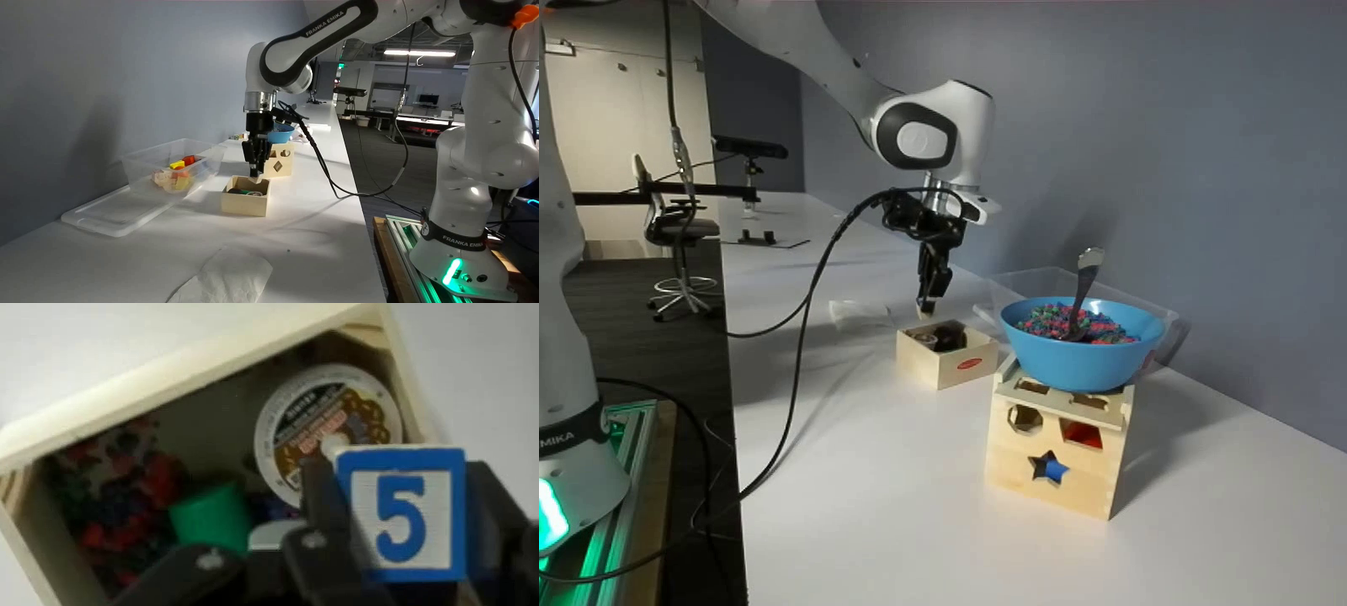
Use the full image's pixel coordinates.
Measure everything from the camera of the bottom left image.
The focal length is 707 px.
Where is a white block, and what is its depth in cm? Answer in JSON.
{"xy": [401, 532], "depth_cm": 15.9}
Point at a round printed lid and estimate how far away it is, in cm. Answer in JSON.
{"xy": [342, 411], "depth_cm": 22.3}
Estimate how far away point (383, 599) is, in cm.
10.2
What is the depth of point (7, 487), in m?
0.196
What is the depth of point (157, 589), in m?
0.112
